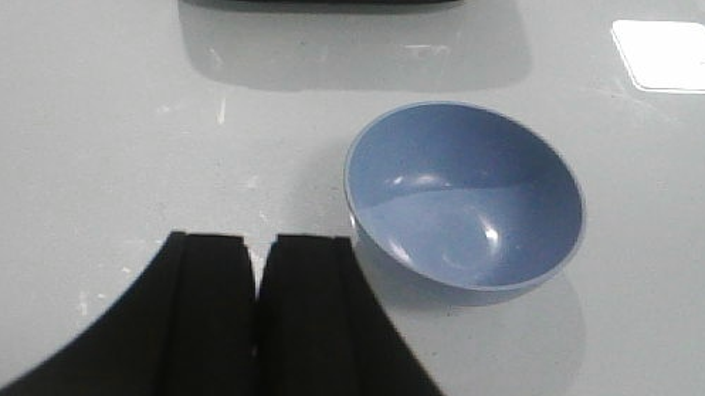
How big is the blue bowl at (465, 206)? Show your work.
True size ≈ 13.2 cm
Edges: (348, 154), (572, 250)
Apparent size = √((572 - 348)² + (250 - 154)²) = 244 px
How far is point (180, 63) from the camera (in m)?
0.55
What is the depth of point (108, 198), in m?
0.46
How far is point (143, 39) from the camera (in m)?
0.56
